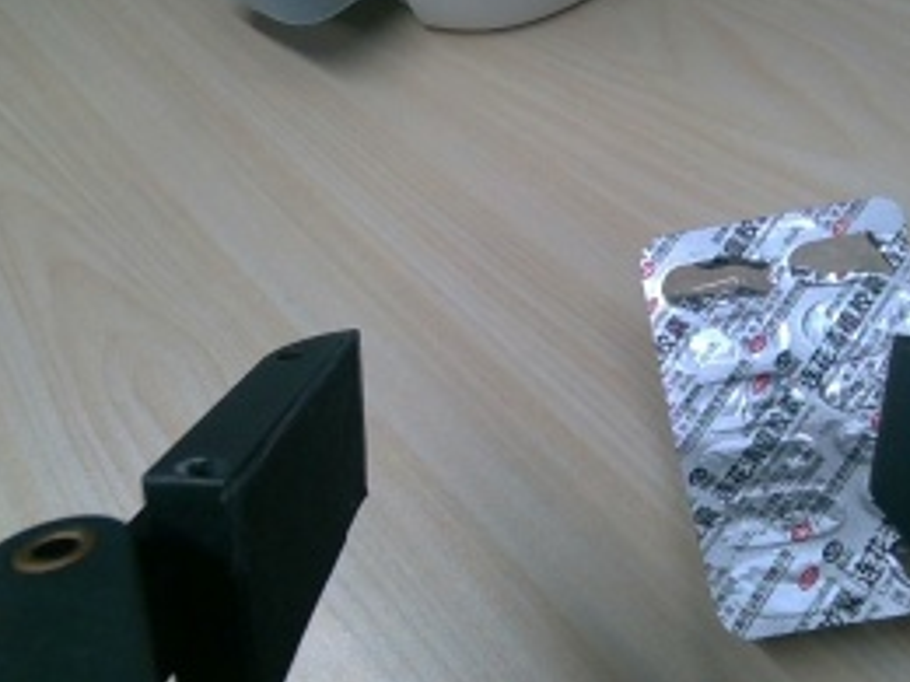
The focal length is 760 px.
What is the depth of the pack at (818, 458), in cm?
15.1
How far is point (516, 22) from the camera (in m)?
0.237
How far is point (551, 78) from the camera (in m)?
0.227
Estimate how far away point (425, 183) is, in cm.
21.2
